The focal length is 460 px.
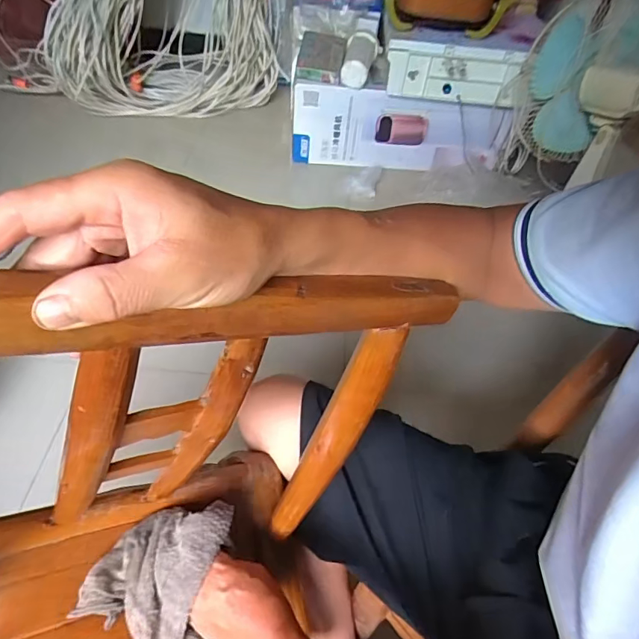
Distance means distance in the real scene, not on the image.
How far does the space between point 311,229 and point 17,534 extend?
1.346ft

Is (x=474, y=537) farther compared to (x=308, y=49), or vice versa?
(x=308, y=49)

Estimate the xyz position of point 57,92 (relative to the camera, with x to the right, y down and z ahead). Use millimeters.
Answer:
(-1028, -888, 1810)

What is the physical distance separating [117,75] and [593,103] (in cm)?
161.2

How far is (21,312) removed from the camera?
196 mm

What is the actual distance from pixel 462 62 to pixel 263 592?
1561mm

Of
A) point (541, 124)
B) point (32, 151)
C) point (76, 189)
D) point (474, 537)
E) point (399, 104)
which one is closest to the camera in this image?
point (76, 189)

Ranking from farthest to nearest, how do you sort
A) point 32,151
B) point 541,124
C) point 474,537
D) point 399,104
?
point 32,151, point 399,104, point 541,124, point 474,537

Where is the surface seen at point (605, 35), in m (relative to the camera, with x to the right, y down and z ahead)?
(0.782, -0.776, 1.262)

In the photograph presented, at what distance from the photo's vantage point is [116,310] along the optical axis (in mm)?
199

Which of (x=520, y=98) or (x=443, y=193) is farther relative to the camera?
(x=443, y=193)

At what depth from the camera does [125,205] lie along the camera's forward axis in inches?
7.99

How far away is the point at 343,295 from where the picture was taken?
0.286 meters

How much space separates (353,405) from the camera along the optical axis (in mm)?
371

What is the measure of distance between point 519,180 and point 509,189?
5.1 cm

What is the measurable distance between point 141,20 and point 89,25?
10.05 inches

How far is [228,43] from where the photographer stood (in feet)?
5.995

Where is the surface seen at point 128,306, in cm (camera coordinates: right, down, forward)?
(-8.3, -0.6, 20.0)

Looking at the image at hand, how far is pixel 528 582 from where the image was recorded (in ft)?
1.287

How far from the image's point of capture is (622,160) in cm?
140.2

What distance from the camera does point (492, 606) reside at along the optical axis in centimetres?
38.9

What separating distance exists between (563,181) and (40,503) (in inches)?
69.14

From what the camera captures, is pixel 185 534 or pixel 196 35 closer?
pixel 185 534
